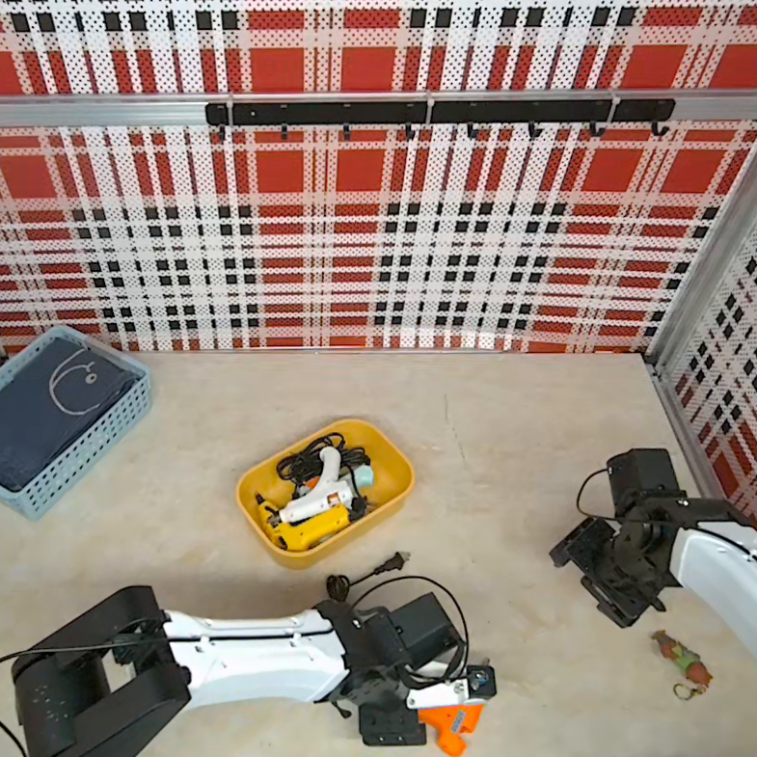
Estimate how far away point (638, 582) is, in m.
0.742
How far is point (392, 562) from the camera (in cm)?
96.5
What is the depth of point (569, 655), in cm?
89.0
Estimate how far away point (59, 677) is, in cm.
49.0
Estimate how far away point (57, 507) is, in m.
1.043
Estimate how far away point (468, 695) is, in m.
0.733
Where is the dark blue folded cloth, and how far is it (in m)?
(67, 384), 1.093 m
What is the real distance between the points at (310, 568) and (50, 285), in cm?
63.8
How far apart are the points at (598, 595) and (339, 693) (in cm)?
35.3
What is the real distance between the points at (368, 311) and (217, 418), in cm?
32.8
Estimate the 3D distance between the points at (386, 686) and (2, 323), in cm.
93.2
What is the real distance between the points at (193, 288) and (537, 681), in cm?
78.9
